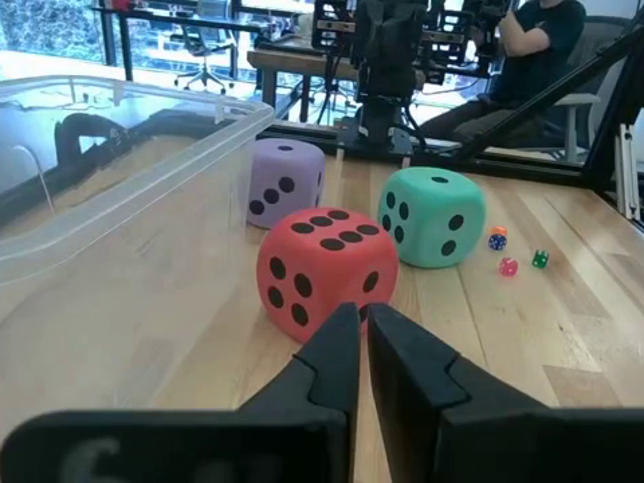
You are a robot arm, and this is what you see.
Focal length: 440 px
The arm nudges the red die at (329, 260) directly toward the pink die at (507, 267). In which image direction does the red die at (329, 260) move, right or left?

Right

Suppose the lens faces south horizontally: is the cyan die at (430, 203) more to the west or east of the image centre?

West

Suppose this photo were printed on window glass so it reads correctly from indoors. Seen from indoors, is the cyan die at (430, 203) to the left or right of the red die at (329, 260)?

Right

